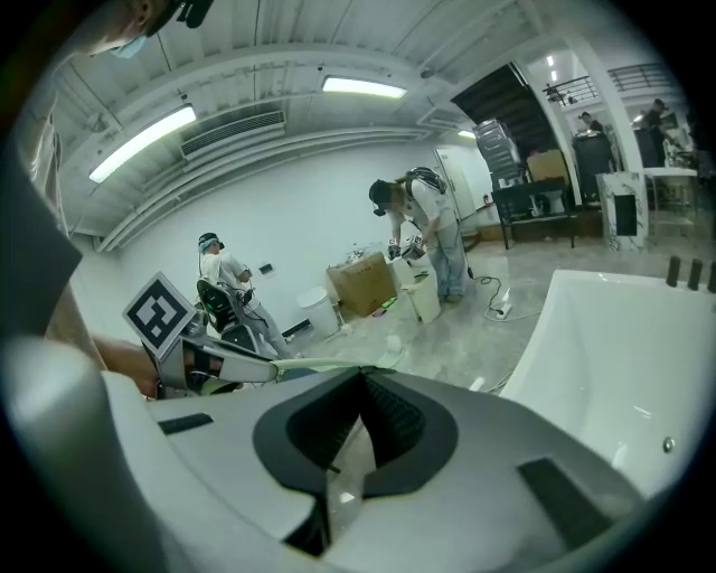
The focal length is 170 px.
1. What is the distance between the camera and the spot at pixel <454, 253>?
4.7 ft
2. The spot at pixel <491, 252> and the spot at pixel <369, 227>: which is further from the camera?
the spot at pixel <369, 227>
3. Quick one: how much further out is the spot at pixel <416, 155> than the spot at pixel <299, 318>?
2.1 ft
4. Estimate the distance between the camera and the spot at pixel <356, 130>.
7.0 ft
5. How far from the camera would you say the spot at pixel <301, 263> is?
7.9 ft
